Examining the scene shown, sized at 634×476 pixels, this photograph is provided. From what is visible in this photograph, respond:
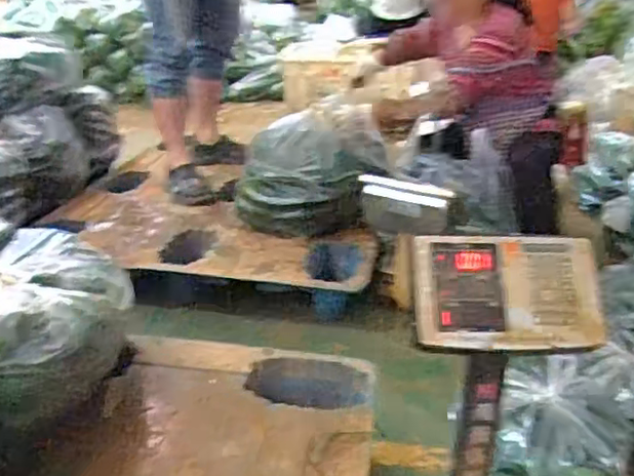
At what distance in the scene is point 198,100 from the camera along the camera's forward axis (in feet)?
7.526

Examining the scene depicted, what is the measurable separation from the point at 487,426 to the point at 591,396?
0.499m

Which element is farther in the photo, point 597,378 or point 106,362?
point 597,378

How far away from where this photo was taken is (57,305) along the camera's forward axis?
3.457 feet

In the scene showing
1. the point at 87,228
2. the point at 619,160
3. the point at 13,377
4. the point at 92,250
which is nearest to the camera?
the point at 13,377

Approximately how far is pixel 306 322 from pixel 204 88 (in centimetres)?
101.9

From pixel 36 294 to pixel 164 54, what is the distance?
1228mm

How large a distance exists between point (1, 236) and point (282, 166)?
79.3cm

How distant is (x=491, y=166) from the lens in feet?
5.556

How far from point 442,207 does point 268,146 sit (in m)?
0.591

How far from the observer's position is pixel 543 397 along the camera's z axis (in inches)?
46.45

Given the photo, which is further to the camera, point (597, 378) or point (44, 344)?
point (597, 378)

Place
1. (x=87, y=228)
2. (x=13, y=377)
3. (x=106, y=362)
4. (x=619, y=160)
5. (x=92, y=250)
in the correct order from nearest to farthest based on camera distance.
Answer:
(x=13, y=377)
(x=106, y=362)
(x=92, y=250)
(x=87, y=228)
(x=619, y=160)

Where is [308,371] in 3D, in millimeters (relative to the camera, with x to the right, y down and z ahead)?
(-17, 266, 1298)

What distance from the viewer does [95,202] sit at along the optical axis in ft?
7.019

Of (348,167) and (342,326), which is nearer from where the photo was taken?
(342,326)

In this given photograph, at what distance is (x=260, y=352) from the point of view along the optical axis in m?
1.335

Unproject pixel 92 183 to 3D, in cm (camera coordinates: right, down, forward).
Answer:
(-80.7, -19.8, 235.4)

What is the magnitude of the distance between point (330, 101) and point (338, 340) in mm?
770

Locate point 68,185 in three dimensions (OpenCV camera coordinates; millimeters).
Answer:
(-812, -172, 2134)

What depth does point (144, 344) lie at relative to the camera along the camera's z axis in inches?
52.82

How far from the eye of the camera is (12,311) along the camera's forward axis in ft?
3.306

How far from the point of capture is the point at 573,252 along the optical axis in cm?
86.6
